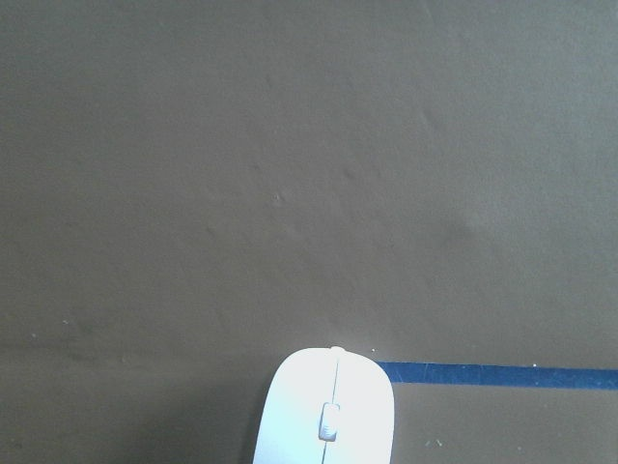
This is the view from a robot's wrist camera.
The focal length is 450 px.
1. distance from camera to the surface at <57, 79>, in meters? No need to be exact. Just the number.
0.20
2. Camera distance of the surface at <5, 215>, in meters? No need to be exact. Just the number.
0.20
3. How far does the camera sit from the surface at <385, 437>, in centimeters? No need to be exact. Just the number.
19
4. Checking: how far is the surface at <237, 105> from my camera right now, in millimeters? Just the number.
200
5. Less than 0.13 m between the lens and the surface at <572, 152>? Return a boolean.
false
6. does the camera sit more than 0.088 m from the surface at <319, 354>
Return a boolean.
true
